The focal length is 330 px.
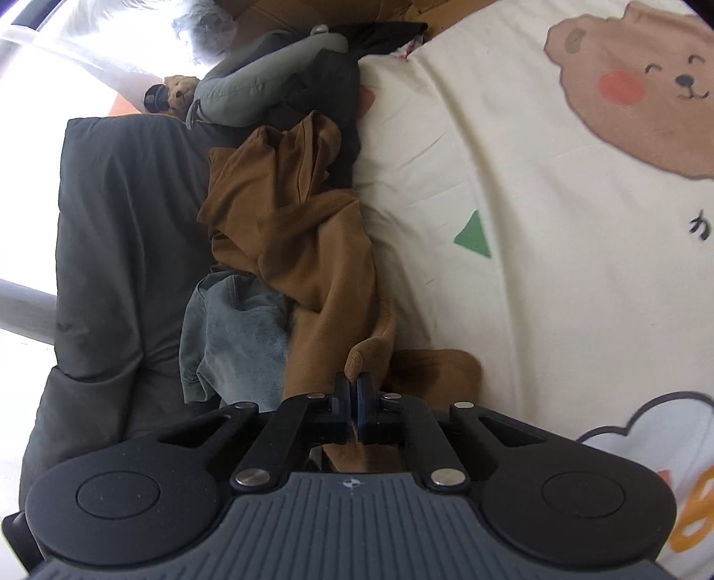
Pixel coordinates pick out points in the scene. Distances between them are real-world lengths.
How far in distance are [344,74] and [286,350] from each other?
0.320 m

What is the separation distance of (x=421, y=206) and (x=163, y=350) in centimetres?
45.6

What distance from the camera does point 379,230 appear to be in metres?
0.318

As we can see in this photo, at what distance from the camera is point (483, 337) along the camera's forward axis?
0.684 ft

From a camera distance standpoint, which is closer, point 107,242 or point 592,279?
point 592,279

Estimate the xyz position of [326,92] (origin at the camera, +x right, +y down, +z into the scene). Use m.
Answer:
(-0.034, -0.248, 0.336)

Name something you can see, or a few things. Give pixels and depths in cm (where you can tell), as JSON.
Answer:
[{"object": "dark pillow", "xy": [116, 250], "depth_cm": 43.0}, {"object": "brown garment", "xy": [313, 250]}]

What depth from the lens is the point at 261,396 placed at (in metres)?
0.331

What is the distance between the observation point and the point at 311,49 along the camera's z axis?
0.365 metres

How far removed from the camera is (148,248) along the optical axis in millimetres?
455

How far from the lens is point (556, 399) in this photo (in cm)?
15.9

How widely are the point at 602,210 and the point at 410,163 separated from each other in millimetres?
194

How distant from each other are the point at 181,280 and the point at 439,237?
0.417m

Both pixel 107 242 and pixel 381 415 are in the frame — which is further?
pixel 107 242

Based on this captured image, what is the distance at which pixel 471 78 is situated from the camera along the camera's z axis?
10.14 inches

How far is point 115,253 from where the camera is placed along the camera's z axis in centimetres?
43.1

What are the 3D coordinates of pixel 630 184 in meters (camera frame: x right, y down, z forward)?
(0.165, -0.071, 0.139)

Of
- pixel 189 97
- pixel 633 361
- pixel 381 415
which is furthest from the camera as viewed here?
pixel 189 97
